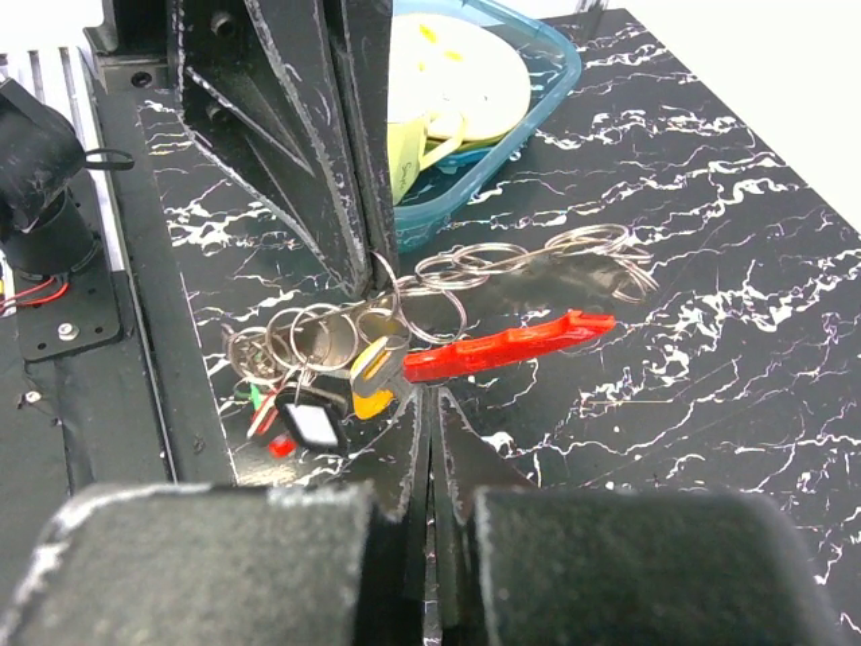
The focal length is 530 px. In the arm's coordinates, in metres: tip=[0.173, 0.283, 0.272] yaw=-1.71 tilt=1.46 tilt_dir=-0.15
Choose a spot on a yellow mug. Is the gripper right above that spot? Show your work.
Yellow mug: at (408, 135)
Spot straight below the gripper: (393, 564)
Gap right in the image ≈ -0.004 m
Gap up in the image ≈ 0.312 m
Image right, in the arm's axes = (cos(yaw), sin(yaw)) = (cos(-1.71), sin(-1.71)) = (-0.139, -0.990)
Image up, in the arm's axes = (-sin(yaw), cos(yaw)) = (0.990, -0.139)
Move = gap right * image right + gap up * image up = -0.004 * (-0.139, -0.990) + 0.312 * (0.990, -0.139) = (0.309, -0.039) m
Target = tip + move = (0.173, 0.283) + (0.309, -0.039) = (0.482, 0.244) m
Distance to move = sqrt(0.309^2 + (-0.039)^2) = 0.311 m
Lined up (within 0.02 m)? 0.311 >= 0.02, so no
